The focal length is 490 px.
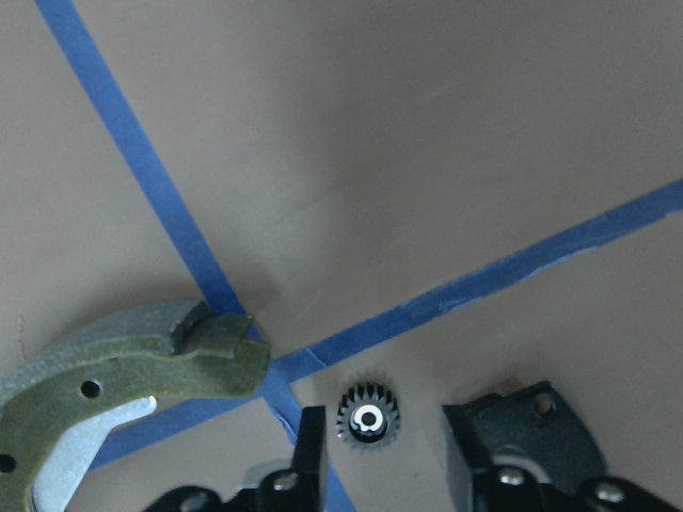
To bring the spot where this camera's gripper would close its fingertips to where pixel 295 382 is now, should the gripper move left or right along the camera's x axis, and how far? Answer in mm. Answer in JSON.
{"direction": "left", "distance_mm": 30}

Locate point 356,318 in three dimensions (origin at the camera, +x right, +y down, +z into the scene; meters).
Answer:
(0.004, 0.021, 0.170)

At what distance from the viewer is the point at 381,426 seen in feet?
0.564

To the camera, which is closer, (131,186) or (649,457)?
(131,186)

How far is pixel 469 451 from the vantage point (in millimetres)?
126

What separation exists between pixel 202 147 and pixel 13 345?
9.7 centimetres

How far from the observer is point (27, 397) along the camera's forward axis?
0.511ft

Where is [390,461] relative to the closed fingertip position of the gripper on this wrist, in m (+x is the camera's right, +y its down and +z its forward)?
(0.004, 0.017, 0.022)

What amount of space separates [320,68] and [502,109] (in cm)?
5.8

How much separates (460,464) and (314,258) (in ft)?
0.250

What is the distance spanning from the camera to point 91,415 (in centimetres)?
16.0

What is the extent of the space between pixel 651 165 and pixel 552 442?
0.097m

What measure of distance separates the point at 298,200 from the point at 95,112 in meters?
0.069

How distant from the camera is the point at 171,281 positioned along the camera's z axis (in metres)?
0.167

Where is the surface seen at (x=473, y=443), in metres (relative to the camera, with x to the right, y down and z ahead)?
(0.034, 0.049, 0.130)

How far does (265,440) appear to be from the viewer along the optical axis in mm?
180

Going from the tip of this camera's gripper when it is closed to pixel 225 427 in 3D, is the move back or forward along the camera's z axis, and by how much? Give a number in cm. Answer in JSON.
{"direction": "forward", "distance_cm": 1.9}

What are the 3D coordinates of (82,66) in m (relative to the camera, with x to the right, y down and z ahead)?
(-0.080, -0.059, 0.152)

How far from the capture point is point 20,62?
0.151 m

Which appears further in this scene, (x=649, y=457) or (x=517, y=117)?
(x=649, y=457)

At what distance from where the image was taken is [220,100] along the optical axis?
0.505 ft

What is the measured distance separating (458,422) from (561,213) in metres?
0.075

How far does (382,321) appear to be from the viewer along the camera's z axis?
17.0 centimetres

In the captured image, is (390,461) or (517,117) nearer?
(517,117)

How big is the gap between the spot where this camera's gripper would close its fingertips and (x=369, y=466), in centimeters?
3.0
